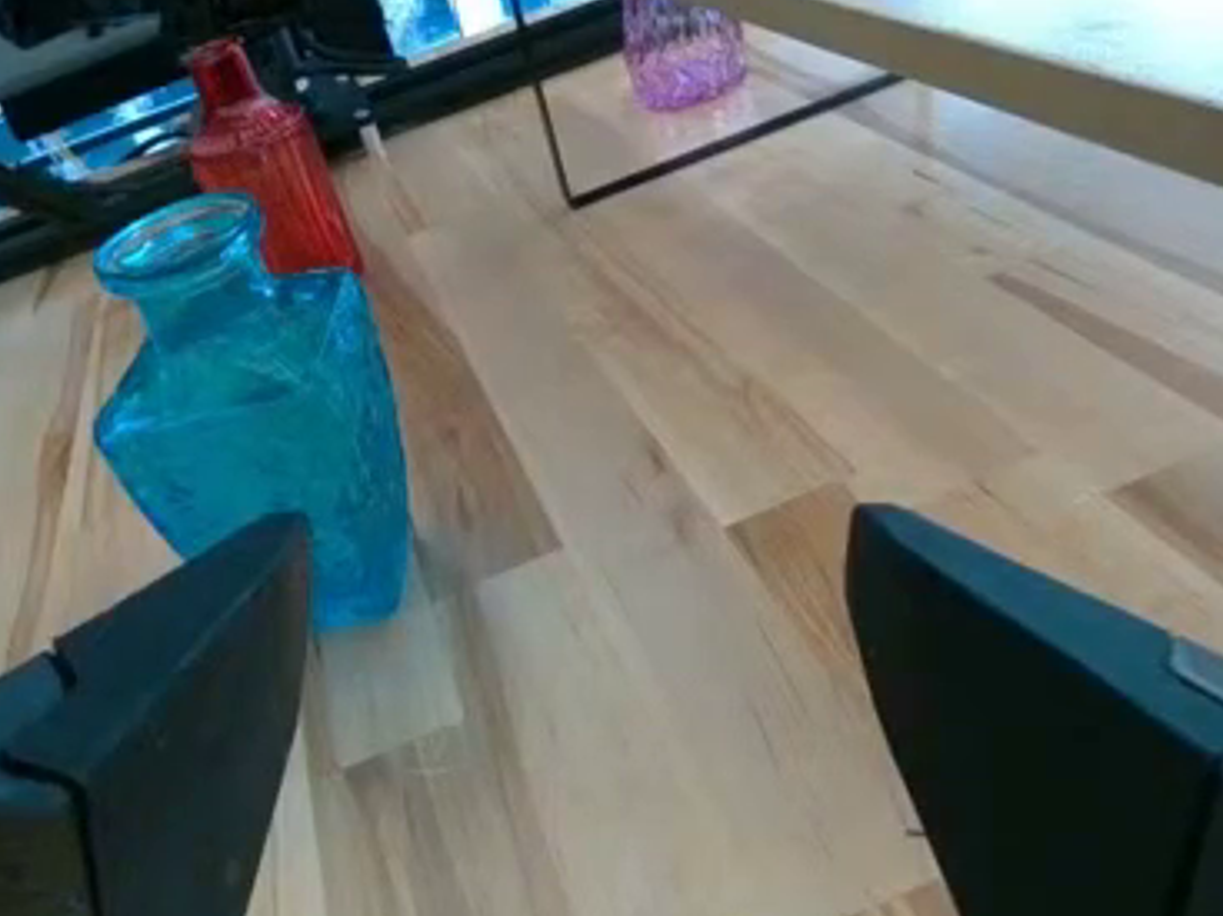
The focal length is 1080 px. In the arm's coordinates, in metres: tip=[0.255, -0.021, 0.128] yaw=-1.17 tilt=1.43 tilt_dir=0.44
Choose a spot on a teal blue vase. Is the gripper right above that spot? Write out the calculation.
Teal blue vase: pixel (248, 431)
Going straight down, the gripper lands: below the picture
Gap right in the picture: about -0.093 m
Gap up in the picture: about 0.154 m
Picture right, in the arm's axes = (cos(yaw), sin(yaw)) = (cos(-1.17), sin(-1.17)) = (0.390, -0.921)
Picture up, in the arm's axes = (-sin(yaw), cos(yaw)) = (0.921, 0.390)
Move = gap right * picture right + gap up * picture up = -0.093 * (0.390, -0.921) + 0.154 * (0.921, 0.390) = (0.106, 0.146) m
New position = tip + move = (0.255, -0.021) + (0.106, 0.146) = (0.361, 0.125) m
Distance to move = sqrt(0.106^2 + 0.146^2) = 0.180 m
Lined up (within 0.02 m)? 0.180 >= 0.02, so no
